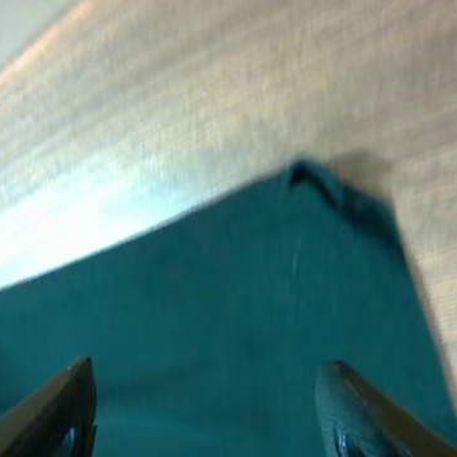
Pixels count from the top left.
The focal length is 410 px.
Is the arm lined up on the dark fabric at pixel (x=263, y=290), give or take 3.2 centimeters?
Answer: no
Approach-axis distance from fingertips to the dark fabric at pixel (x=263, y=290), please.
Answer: about 0.141 meters
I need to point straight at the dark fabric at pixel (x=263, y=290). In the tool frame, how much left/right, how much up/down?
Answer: right 0.028 meters, down 0.067 meters
